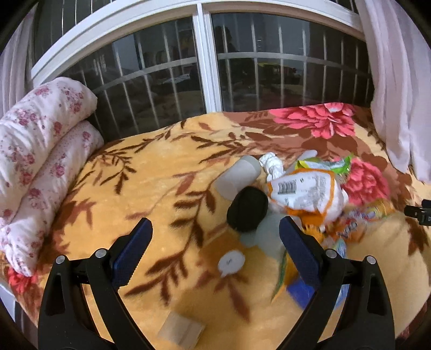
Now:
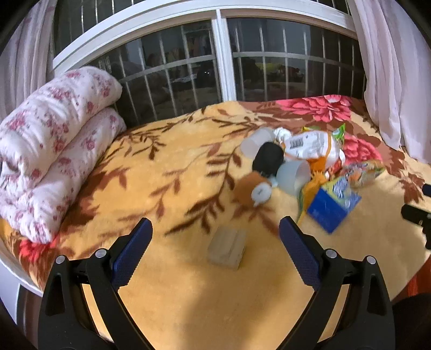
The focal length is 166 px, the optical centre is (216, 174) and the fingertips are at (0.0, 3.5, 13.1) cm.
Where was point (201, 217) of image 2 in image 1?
[161, 281]
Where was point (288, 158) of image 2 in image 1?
[274, 205]
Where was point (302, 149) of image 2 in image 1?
[293, 196]
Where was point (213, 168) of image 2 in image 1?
[180, 213]
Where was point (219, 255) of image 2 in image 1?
[171, 338]
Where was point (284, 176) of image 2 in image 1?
[265, 237]
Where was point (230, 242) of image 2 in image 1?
[182, 331]
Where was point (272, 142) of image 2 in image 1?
[254, 185]
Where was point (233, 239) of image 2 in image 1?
[186, 328]
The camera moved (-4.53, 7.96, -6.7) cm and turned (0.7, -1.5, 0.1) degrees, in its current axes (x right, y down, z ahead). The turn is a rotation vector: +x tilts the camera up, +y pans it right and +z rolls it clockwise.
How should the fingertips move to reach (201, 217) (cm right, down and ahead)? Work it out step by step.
In image 1: (161, 281)
Lens distortion: too large to triangulate
Estimated depth ~ 24.7 cm
Right of the camera = (x - centre x) * depth / focal length = (201 - 216) * 24.7 / 166 = -2.2 cm
Down from the camera = (y - centre y) * depth / focal length = (217 - 174) * 24.7 / 166 = 6.4 cm
Offset = (right, down, depth) - fingertips = (-2.2, 6.4, 24.7) - (0.0, 3.5, 13.1) = (-2.2, 2.9, 11.6) cm
Between the fingers? no
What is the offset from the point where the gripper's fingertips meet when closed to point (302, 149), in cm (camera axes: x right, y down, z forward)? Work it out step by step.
In image 1: (293, 196)
Lens distortion: too large to triangulate
Estimated depth ~ 27.2 cm
Right of the camera ~ 15.6 cm
Down from the camera ~ -4.7 cm
Offset = (right, down, depth) - fingertips = (15.6, -4.7, 27.2) - (0.0, 3.5, 13.1) = (15.6, -8.2, 14.1) cm
Between the fingers? no
